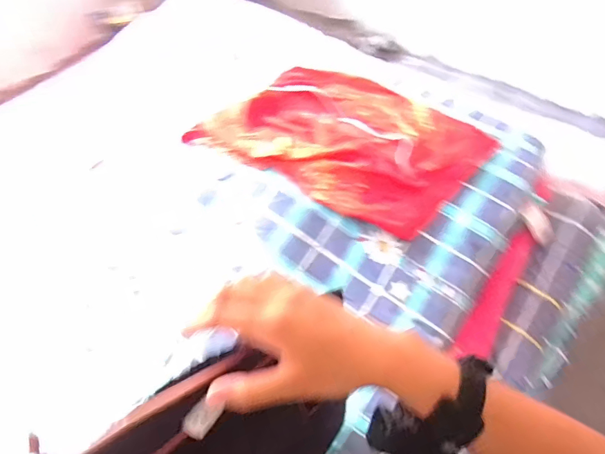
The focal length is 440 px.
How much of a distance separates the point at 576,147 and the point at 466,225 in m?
0.685

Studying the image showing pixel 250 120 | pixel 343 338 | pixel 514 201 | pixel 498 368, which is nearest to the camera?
pixel 343 338

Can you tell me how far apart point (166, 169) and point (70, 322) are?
391 mm

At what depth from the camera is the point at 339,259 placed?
3.048 ft

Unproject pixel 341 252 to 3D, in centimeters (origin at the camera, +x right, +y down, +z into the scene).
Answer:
(8.4, 5.5, 93.4)

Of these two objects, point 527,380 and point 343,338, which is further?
point 527,380

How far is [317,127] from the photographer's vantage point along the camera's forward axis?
3.486ft

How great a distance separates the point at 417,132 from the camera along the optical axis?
1.035 meters

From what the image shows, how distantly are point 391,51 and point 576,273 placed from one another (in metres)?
1.688

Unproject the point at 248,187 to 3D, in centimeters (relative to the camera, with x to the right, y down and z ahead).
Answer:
(-12.2, -9.1, 100.4)

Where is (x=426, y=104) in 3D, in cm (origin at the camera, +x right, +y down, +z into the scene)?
(32.7, -32.3, 113.6)

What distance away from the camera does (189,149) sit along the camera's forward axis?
3.594ft

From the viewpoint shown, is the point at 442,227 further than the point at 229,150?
No

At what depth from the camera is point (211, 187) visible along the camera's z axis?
1.021m

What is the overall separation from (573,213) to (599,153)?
1.316ft

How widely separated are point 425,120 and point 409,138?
0.327 ft

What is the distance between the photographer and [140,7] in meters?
2.308

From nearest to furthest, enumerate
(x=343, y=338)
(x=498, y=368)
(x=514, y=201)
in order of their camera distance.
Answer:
(x=343, y=338) < (x=498, y=368) < (x=514, y=201)

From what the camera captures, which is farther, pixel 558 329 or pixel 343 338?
pixel 558 329

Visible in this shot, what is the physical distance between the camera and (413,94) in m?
1.188

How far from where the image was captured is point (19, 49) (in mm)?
2132

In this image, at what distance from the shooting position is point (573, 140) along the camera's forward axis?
4.304 ft

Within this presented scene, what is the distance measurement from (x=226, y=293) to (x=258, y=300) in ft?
0.083
